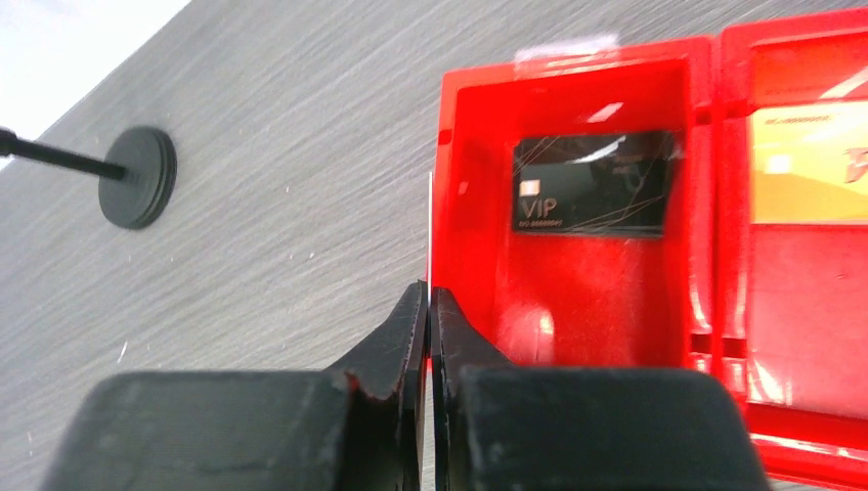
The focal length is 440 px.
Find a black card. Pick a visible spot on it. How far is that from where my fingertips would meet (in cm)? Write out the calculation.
Where the fingertips would meet: at (427, 297), depth ≈ 14.9 cm
Black card: at (592, 181), depth ≈ 25.3 cm
Ahead = object depth − fingertip depth = 25.3 − 14.9 = 10.4 cm
Right of the fingertips ≈ 9.2 cm
Down from the fingertips ≈ -5.5 cm
Total distance = √(ahead² + right² + down²) = √(10.4² + 9.2² + (-5.5)²) = 14.9 cm
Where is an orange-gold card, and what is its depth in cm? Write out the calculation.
Location: (809, 164)
Edge pixels: (809, 105), (809, 223)
Apparent size = 223 − 105 = 118 px
Physical size ≈ 5.5 cm
Depth = focal length × physical size ÷ apparent size = 440 × 5.5 ÷ 118 = 20.5 cm
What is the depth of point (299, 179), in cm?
36.7
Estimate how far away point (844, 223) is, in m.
0.200
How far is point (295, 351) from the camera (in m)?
0.346
